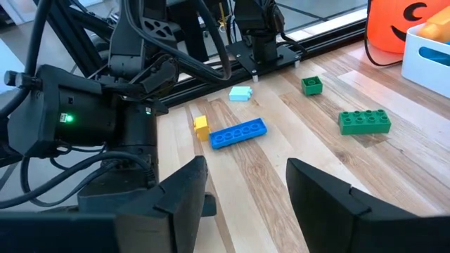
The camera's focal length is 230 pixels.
Question: If the yellow block at pixel <202, 126> is moved to line up with the still gripper, must that move be to the right? Reply YES or NO.
Answer: YES.

Question: Is the blue bar at a distance of more than 40 cm from the gripper's fingertips, in a straight line? Reply YES or NO.
Answer: NO.

Question: Which vertical direction in the image is the light-blue block at pixel <240, 94> from the blue bar? Answer up or down.
Answer: Up.

